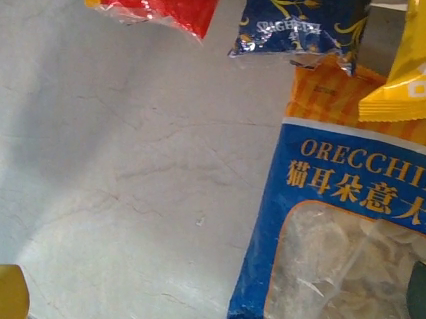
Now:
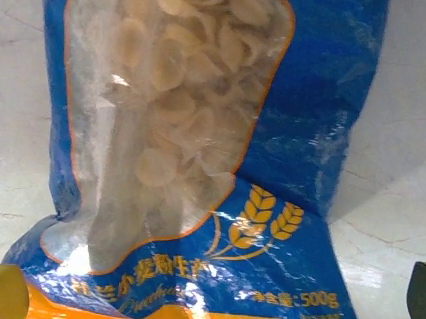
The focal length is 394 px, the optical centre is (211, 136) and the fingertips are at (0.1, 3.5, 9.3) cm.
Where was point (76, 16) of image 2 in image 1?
[302, 217]
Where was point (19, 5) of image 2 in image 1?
[237, 162]
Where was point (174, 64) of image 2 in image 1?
[361, 268]
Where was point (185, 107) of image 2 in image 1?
[358, 294]
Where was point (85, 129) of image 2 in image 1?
[283, 287]
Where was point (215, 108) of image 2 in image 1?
[380, 302]
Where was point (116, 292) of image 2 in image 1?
out of view
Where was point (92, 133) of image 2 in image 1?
[289, 293]
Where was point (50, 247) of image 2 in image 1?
out of view
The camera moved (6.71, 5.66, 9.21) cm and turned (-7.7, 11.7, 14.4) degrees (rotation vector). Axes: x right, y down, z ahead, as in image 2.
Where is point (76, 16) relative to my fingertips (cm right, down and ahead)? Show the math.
In image 1: (302, 217)
Lens distortion: small
Without the rotation = (302, 217) rotated by (7.7, -11.7, -14.4) degrees = (230, 148)
Disparity in x = 230 − 76 = 154 px
Pixels from centre = 230 − 211 = 19 px
Depth = (focal length × move right − pixels from centre × move ahead) / disparity = (394 × 6.71 − 19 × 9.21) / 154 = (2643.74 − 174.99) / 154 = 2468.75 / 154 = 16.0 cm
Right of the camera = (x − centre x) × depth / focal length = (76 − 211) × 16.0 / 394 = -5.5 cm
Down from the camera = (y − centre y) × depth / focal length = (16 − 136) × 16.0 / 394 = -4.9 cm
Offset = (right, down, depth) − fingertips = (-5.5, -4.9, 16.0) − (0.1, 3.5, 9.3) = (-5.6, -8.4, 6.7) cm
Would the fingertips close on that exact spot? no
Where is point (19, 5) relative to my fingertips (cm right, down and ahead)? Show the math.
In image 1: (237, 162)
Lens distortion: small
Without the rotation = (237, 162) rotated by (7.7, -11.7, -14.4) degrees = (156, 112)
Disparity in x = 156 − 19 = 137 px
Pixels from centre = 156 − 211 = -55 px
Depth = (focal length × move right − pixels from centre × move ahead) / disparity = (394 × 6.71 − (-55) × 9.21) / 137 = (2643.74 − (-506.55)) / 137 = 3150.29 / 137 = 23.0 cm
Right of the camera = (x − centre x) × depth / focal length = (19 − 211) × 23.0 / 394 = -11.2 cm
Down from the camera = (y − centre y) × depth / focal length = (5 − 136) × 23.0 / 394 = -7.6 cm
Offset = (right, down, depth) − fingertips = (-11.2, -7.6, 23.0) − (0.1, 3.5, 9.3) = (-11.3, -11.1, 13.7) cm
Would the fingertips close on that exact spot? no
